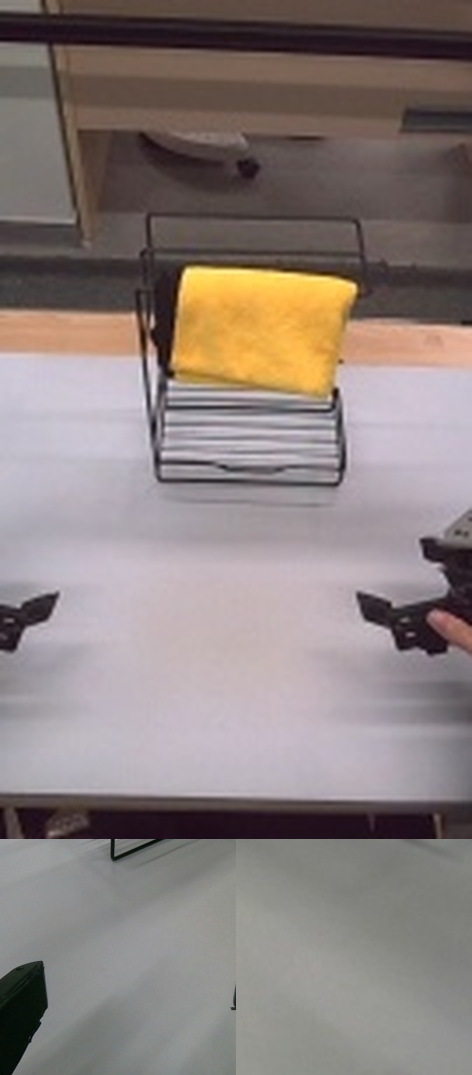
From the lens, the spot at (344, 938) is about 19 centimeters away.
The spot at (374, 896) appears at a camera distance of 20 centimeters.
In camera coordinates, the spot at (398, 875) has a depth of 21 centimeters.
Looking at the spot at (451, 1001) and the spot at (248, 883), the camera sits closer to the spot at (451, 1001).
The camera sees the spot at (285, 1025) at a depth of 16 centimeters.
Seen from the camera, the spot at (339, 1032) lies at a depth of 16 centimeters.
The 3D distance between the spot at (339, 1032) and the spot at (398, 875) comes to 8 centimeters.
